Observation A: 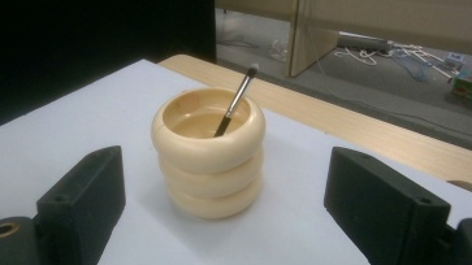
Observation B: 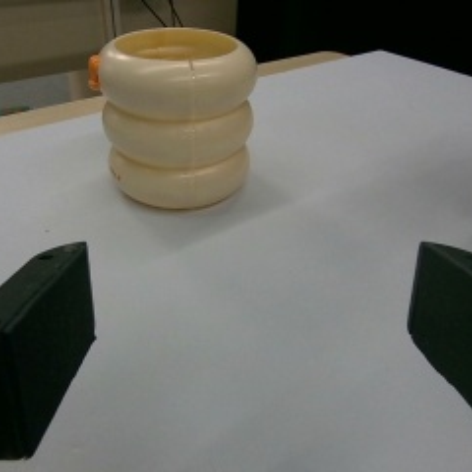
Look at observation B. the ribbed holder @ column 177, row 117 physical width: 9.7 cm
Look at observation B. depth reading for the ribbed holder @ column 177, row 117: 24.9 cm
